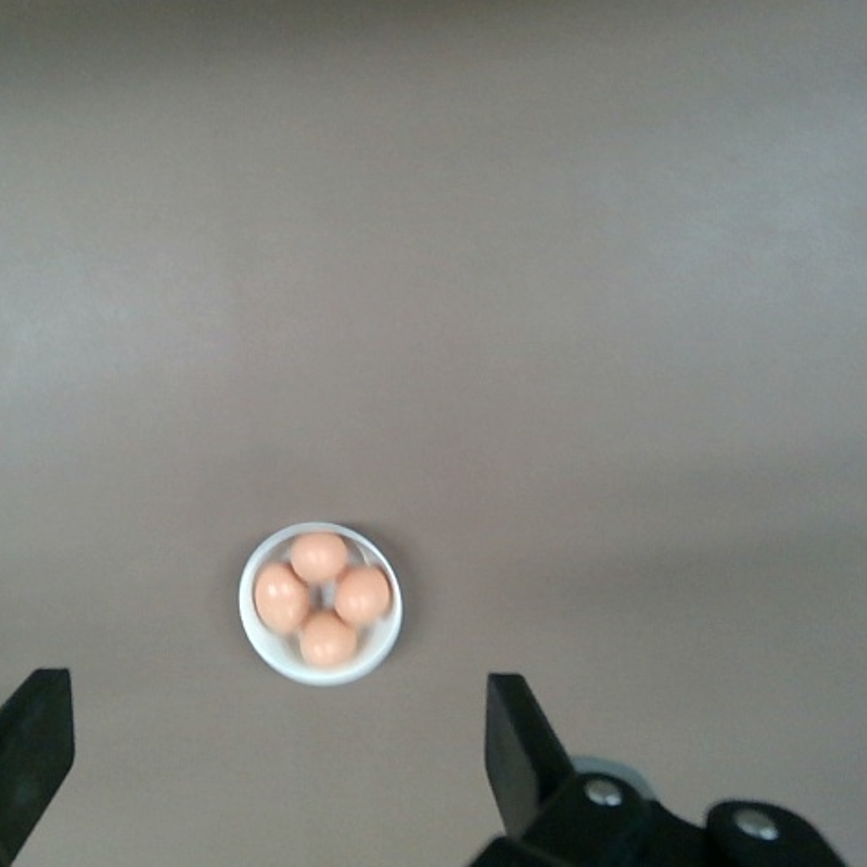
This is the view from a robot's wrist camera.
Comparing the brown egg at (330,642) and the bowl at (277,648), the physically smaller object is the brown egg.
Toward the bowl at (277,648), the brown egg at (330,642) needs a camera-frame move of 4 cm left, 1 cm down and 2 cm forward.
